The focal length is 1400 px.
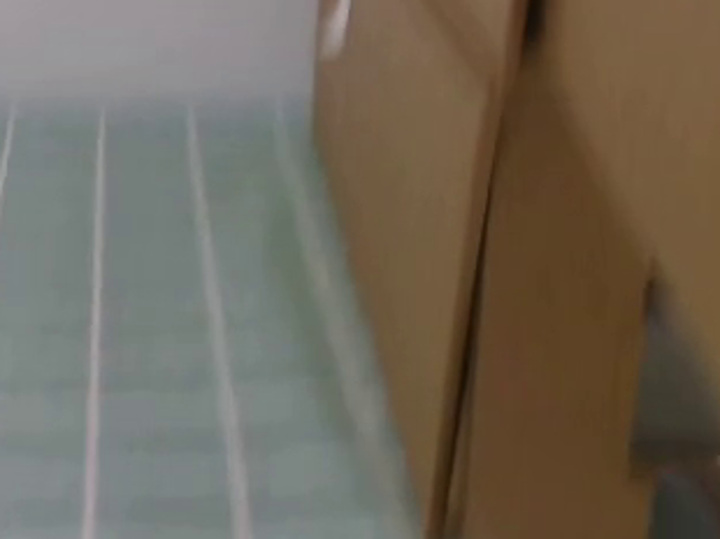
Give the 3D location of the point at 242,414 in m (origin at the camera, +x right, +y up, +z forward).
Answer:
(-0.041, -0.052, 0.496)

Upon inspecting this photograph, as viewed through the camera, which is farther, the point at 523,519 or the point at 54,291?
the point at 54,291

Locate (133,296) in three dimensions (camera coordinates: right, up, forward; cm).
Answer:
(-9.2, -1.1, 56.9)

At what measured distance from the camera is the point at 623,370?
407 millimetres

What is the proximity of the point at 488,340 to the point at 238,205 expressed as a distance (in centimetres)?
28.3

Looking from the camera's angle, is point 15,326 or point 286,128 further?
point 286,128

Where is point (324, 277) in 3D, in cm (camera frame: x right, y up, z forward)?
(-1.5, -0.3, 59.7)

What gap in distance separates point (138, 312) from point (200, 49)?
223mm

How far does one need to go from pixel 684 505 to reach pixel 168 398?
402 millimetres

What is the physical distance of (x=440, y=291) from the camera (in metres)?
0.407

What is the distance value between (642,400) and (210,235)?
0.260 metres

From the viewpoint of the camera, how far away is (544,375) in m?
0.402

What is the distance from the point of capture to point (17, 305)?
555mm

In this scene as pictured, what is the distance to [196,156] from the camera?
0.712 metres

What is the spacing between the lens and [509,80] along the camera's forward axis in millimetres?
370

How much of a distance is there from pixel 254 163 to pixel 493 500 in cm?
33.1

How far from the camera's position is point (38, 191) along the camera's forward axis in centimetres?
65.6

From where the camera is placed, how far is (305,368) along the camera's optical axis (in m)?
0.528

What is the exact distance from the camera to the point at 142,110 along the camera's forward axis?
29.34 inches

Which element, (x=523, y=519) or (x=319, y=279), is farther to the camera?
(x=319, y=279)

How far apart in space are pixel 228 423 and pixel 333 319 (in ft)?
0.298
